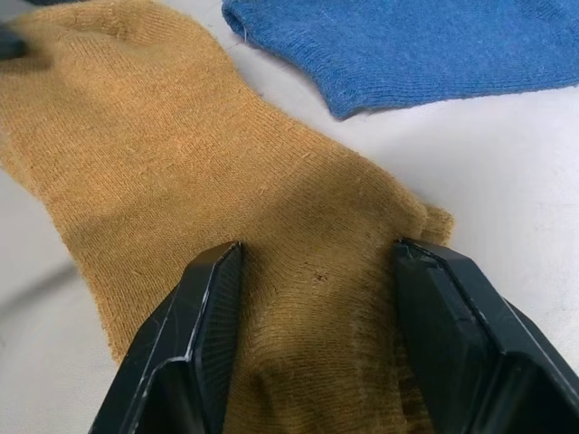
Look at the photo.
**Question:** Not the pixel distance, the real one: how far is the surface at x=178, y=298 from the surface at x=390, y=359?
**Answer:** 5.2 centimeters

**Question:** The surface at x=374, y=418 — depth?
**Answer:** 7.8 centimeters

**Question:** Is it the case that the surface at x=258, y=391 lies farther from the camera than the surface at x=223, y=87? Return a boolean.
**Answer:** false

